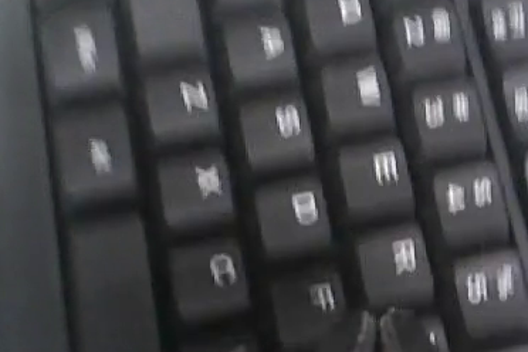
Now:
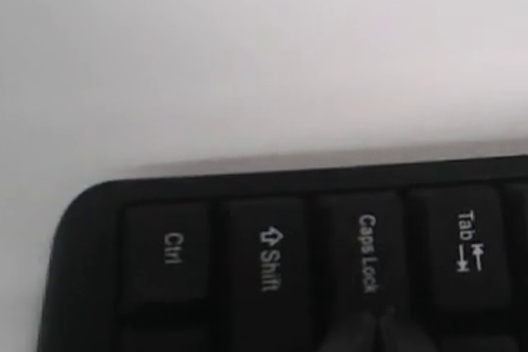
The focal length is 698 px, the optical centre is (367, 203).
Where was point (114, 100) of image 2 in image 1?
out of view
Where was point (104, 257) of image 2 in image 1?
out of view
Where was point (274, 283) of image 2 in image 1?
out of view
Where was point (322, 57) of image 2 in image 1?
out of view
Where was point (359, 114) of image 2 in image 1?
out of view
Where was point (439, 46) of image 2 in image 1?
out of view
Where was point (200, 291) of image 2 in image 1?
out of view
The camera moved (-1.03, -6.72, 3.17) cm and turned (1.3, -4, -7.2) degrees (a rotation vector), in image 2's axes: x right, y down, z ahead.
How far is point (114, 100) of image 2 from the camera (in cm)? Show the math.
In image 1: out of view, so can't triangulate
Estimated depth ~ 15.9 cm
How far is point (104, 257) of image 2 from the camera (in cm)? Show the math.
In image 1: out of view, so can't triangulate
Estimated depth ~ 13.4 cm
